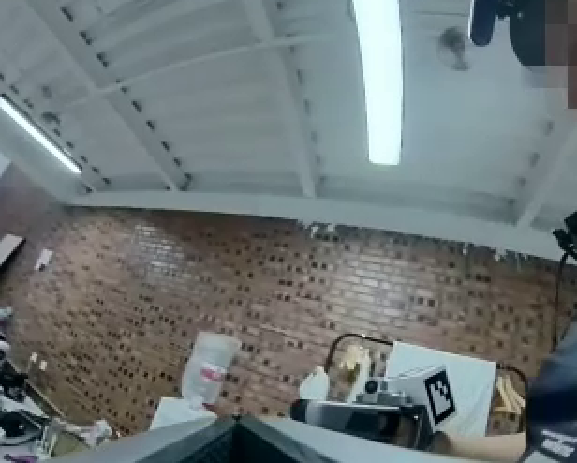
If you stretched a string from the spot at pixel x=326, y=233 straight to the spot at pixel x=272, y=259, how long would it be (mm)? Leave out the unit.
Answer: 479
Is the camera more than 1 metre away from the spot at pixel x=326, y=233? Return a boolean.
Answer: True
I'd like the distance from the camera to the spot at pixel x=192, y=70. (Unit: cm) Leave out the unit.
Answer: 193.1
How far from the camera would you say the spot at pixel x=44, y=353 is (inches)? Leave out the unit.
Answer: 84.3
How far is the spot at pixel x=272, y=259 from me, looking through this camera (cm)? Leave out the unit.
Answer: 225.7
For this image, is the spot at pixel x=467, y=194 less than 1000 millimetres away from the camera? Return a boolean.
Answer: False
